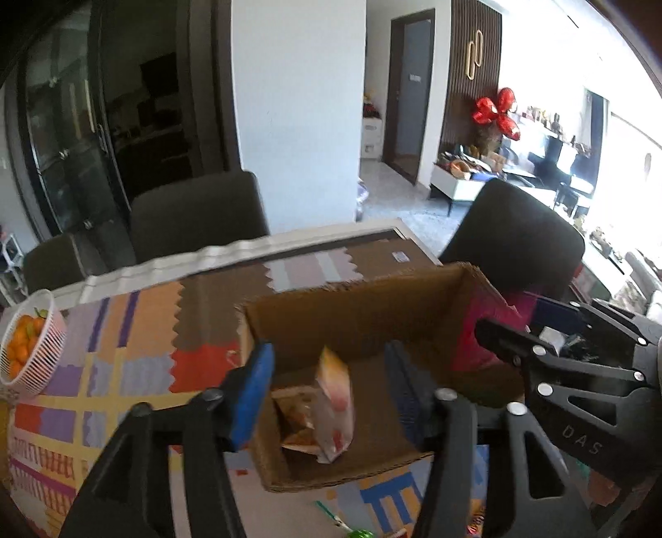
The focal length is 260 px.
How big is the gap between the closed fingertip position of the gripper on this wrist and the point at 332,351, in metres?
0.159

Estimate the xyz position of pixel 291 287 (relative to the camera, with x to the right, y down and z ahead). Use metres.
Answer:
(-0.062, 0.010, 0.427)

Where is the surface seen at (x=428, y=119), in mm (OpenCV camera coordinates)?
(999, -1603, 2004)

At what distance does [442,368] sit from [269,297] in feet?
0.814

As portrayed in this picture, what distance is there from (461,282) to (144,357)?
45.4 cm

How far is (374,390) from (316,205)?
121.2cm

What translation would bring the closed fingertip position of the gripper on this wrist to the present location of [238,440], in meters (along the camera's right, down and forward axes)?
(-0.030, 0.019, -0.061)

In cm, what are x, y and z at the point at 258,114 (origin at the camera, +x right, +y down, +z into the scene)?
(-31.1, -75.3, 93.3)

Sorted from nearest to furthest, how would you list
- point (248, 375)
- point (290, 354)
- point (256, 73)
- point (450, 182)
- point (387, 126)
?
point (248, 375), point (290, 354), point (256, 73), point (450, 182), point (387, 126)

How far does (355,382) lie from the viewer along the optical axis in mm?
296

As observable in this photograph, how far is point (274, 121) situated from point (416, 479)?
50.16 inches

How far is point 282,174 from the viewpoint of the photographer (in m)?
1.179

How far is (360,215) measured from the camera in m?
2.005

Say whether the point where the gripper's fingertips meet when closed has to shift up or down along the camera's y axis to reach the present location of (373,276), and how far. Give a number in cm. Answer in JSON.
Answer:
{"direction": "up", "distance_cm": 4.4}

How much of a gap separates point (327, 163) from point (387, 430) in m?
1.227

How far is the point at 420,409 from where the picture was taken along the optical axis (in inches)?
2.89

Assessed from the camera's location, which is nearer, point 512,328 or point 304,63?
point 512,328

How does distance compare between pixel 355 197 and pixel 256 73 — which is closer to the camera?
pixel 256 73

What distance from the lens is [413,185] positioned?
2640mm

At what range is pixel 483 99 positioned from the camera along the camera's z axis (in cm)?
155.4

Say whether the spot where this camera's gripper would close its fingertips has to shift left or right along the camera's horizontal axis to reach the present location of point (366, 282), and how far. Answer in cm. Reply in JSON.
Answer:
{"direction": "right", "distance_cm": 3.4}

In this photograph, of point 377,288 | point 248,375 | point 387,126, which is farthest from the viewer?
point 387,126

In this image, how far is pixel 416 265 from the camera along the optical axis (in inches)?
18.62

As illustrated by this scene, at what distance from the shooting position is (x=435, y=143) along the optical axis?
6.705ft

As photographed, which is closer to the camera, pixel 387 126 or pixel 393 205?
pixel 393 205

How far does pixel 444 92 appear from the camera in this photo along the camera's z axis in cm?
163.9

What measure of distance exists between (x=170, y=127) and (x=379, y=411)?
3.428 m
